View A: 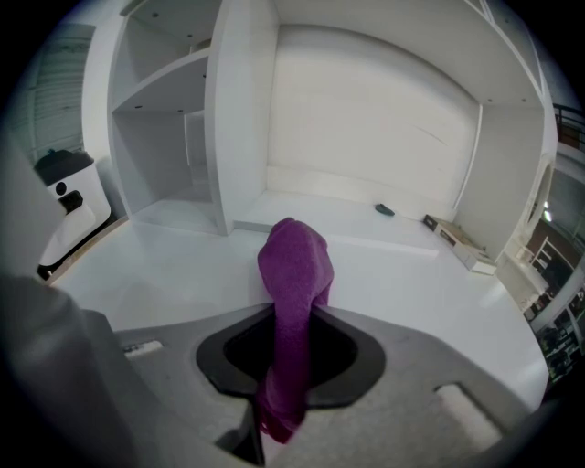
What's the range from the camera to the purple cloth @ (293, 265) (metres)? The purple cloth @ (293, 265) sits 0.102 m from the camera.
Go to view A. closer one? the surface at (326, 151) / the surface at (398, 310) In the comparison between the surface at (326, 151) and the surface at (398, 310), the closer to the camera is the surface at (398, 310).
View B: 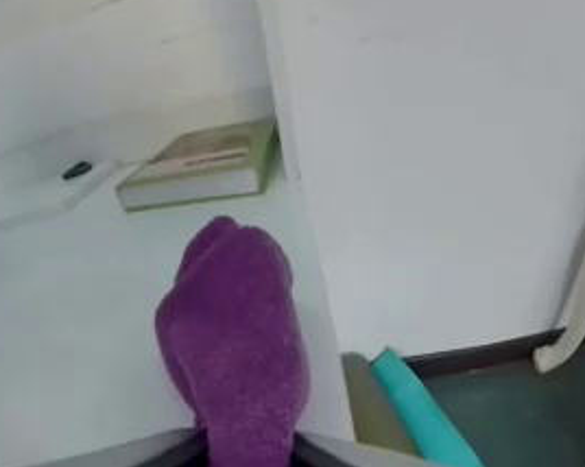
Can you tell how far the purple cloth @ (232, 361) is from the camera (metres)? In camera coordinates, the purple cloth @ (232, 361) has a depth of 0.093 m.
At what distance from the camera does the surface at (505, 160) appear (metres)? The distance from the camera to the surface at (505, 160) is 0.622 m.
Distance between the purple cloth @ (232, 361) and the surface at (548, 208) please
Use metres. Measured point to point, the purple cloth @ (232, 361) and the surface at (548, 208) are 0.859 m apart.
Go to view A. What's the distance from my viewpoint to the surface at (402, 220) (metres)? In camera coordinates, the surface at (402, 220) has a depth of 0.313 m.
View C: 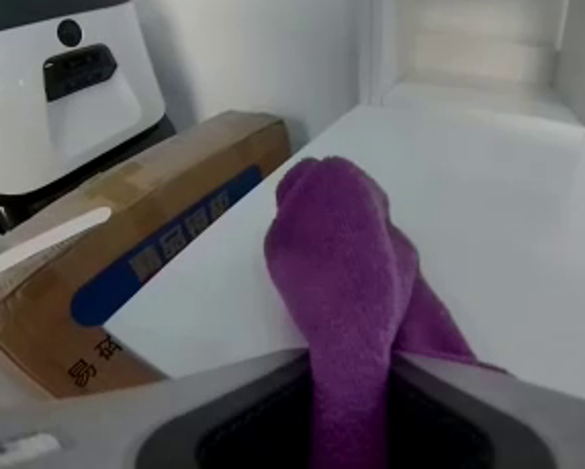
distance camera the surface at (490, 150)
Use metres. The surface at (490, 150) is at a depth of 0.242 m.
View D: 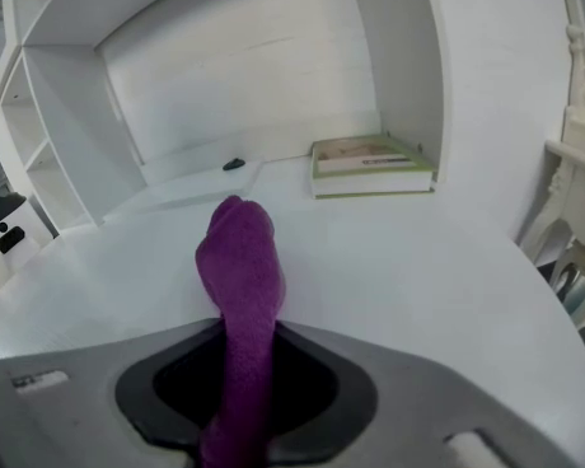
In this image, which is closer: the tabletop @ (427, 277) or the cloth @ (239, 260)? Of the tabletop @ (427, 277) and the cloth @ (239, 260), the shallower in depth is the cloth.
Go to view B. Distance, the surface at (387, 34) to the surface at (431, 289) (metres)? The distance of the surface at (387, 34) from the surface at (431, 289) is about 0.564 m.
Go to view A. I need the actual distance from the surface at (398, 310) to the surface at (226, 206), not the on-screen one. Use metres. In the real scene, the surface at (398, 310) and the surface at (226, 206) are separated by 0.253 m, point to point.
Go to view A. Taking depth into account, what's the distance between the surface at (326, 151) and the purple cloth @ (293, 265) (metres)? The surface at (326, 151) and the purple cloth @ (293, 265) sit about 0.341 m from each other.
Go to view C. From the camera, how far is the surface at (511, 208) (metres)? The estimated depth of the surface at (511, 208) from the camera is 0.179 m.
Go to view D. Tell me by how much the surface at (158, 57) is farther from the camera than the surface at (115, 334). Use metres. The surface at (158, 57) is more remote from the camera than the surface at (115, 334) by 0.181 m.
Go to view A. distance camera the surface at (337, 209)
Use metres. The camera's distance to the surface at (337, 209) comes out to 0.303 m.
